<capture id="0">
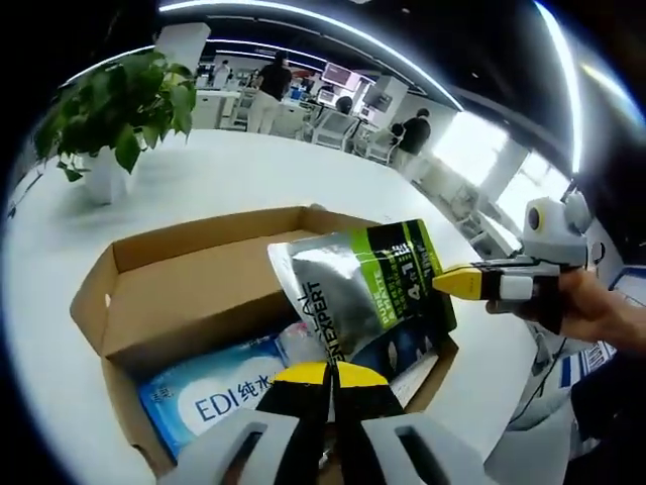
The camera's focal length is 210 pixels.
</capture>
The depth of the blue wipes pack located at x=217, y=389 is 0.134 m.
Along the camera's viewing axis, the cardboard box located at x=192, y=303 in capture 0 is 0.136 m out.
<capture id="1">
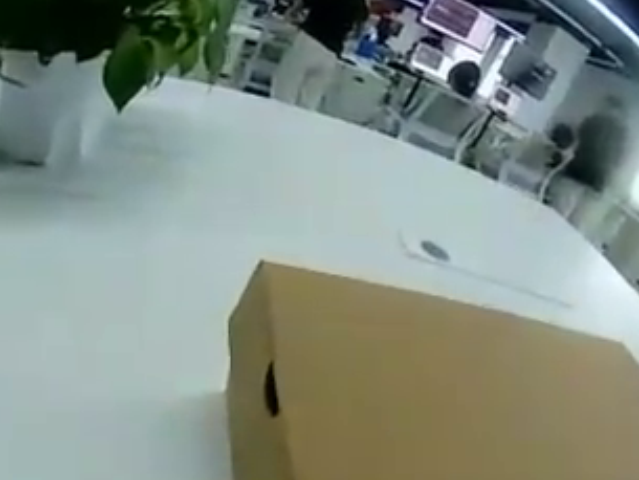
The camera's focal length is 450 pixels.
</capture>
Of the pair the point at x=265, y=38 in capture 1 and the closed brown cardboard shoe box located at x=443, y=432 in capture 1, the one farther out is the point at x=265, y=38 in capture 1.
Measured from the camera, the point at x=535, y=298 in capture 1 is 0.537 m away.
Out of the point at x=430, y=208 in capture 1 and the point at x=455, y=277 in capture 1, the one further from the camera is the point at x=430, y=208 in capture 1.
